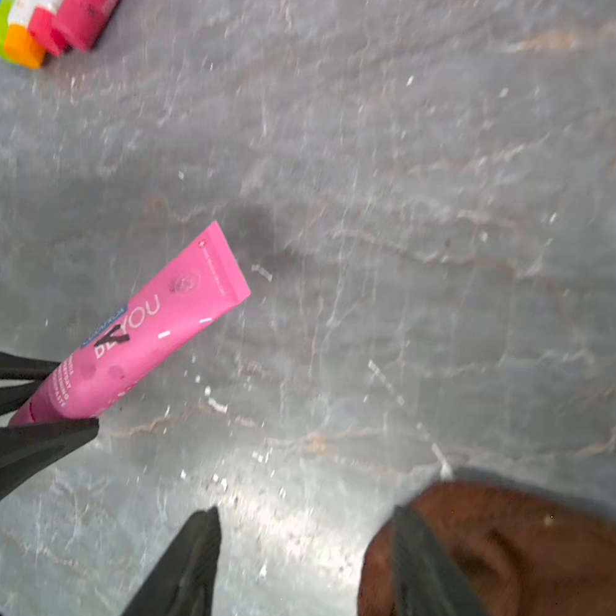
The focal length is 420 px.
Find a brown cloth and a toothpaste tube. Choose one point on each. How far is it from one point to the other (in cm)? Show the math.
Brown cloth: at (563, 575), depth ≈ 15.1 cm
Toothpaste tube: at (199, 285), depth ≈ 19.2 cm
Offset across the image ≈ 17.3 cm
Depth offset = 19.2 − 15.1 = 4.1 cm
Straight-line distance = √(offset across the image² + depth offset²) = √(17.3² + 4.1²) = 17.8 cm
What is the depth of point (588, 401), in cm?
16.4
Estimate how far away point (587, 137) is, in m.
0.180
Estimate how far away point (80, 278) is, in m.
0.298
